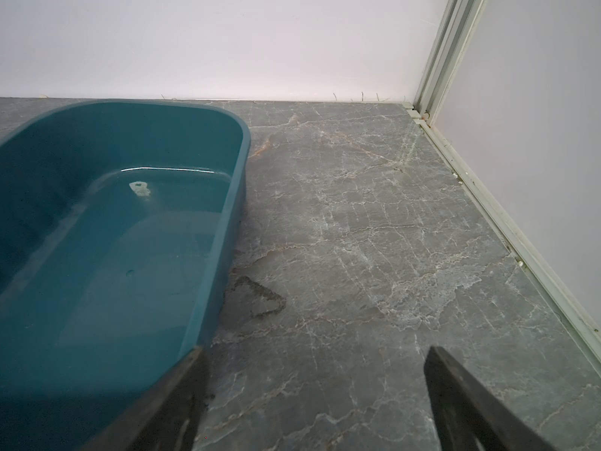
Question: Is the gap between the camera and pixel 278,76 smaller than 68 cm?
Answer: yes

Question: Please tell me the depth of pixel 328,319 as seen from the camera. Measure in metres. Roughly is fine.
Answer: Estimated at 0.18 m.

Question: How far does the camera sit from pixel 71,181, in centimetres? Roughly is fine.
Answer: 23 cm.

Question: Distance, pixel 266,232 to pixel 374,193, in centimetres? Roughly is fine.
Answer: Estimated: 12 cm.

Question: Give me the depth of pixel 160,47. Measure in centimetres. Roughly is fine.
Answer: Somewhere near 35 cm.

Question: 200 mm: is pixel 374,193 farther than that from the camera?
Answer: yes

